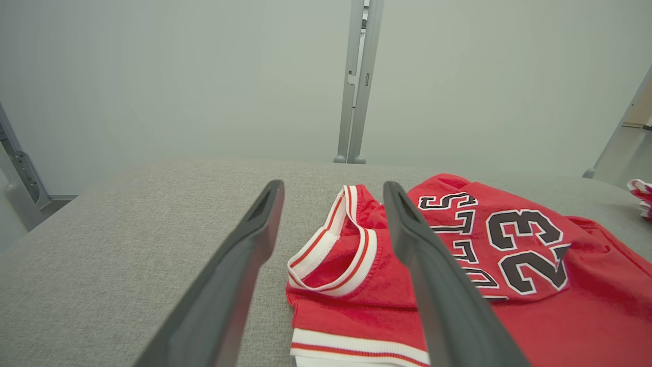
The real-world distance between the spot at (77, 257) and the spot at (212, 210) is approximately 14.3cm.
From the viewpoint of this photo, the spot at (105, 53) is 63.4cm away.
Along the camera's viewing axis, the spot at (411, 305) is 21.2cm out.
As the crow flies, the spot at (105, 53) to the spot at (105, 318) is 73.6cm.
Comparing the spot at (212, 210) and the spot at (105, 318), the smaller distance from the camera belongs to the spot at (105, 318).
